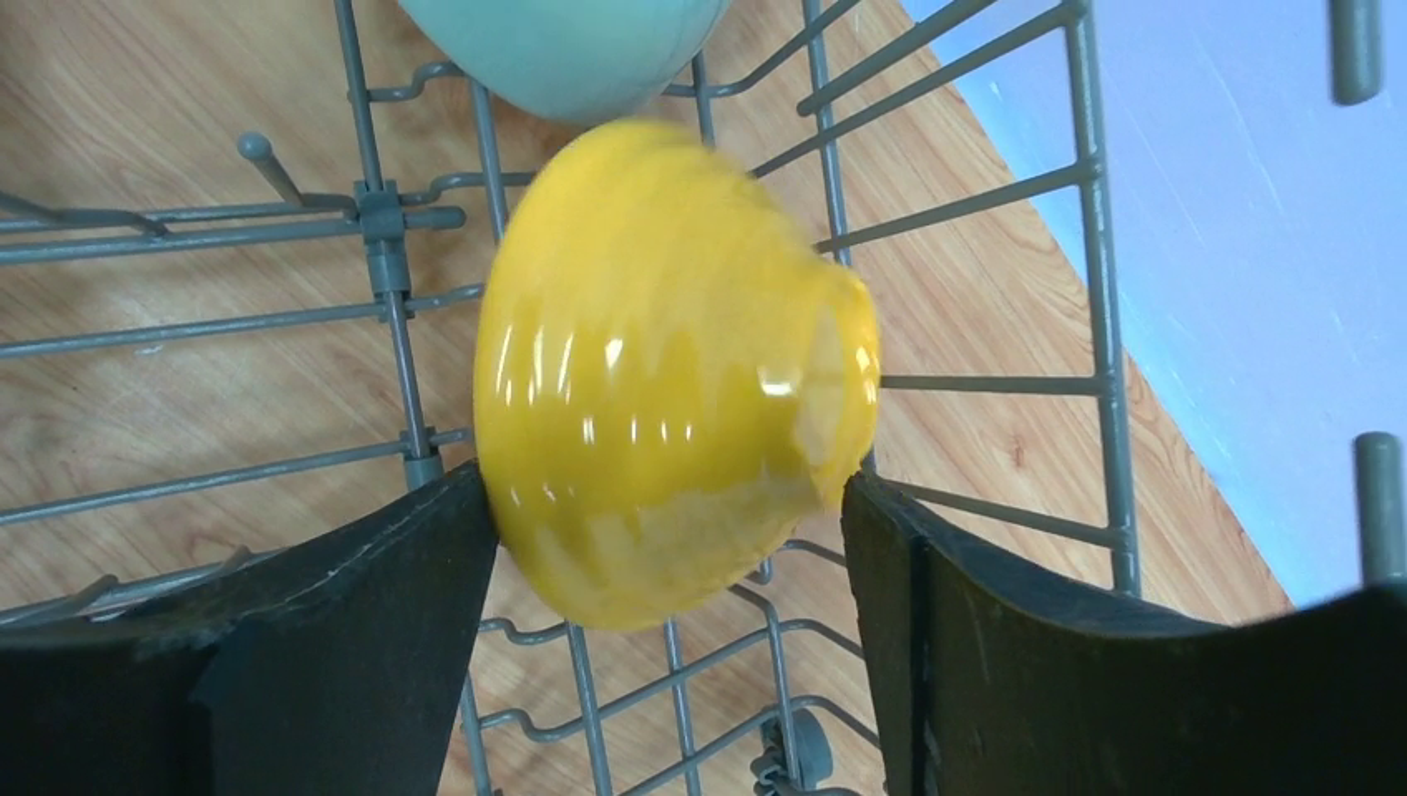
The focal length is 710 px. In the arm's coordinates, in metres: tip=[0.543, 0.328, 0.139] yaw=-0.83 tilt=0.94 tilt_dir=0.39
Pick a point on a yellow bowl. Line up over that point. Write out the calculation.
Yellow bowl: at (676, 360)
Where the gripper would land: (667, 479)
Offset right in the picture ≈ -0.005 m
Offset up in the picture ≈ 0.024 m
Picture right, in the arm's axes = (cos(yaw), sin(yaw)) = (cos(-0.83), sin(-0.83)) = (0.675, -0.738)
Picture up, in the arm's axes = (-sin(yaw), cos(yaw)) = (0.738, 0.675)
Move = offset right × picture right + offset up × picture up = -0.005 × (0.675, -0.738) + 0.024 × (0.738, 0.675) = (0.014, 0.020) m
New position = tip + move = (0.543, 0.328) + (0.014, 0.020) = (0.557, 0.348) m
Length of the move = √(0.014² + 0.020²) = 0.024 m
Lined up before moving (within 0.02 m)? 0.024 ≥ 0.02, so no
